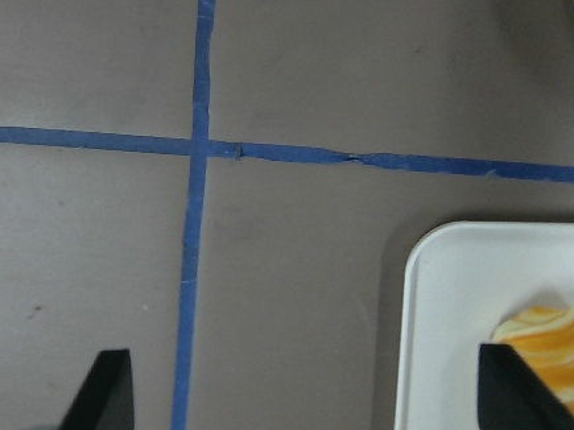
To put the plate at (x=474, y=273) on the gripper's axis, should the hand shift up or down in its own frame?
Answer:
Down.
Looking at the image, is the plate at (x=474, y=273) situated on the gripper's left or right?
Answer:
Right.
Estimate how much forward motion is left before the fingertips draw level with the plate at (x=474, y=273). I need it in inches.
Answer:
~8.4in.
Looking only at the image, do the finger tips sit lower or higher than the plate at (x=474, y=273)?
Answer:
Lower.
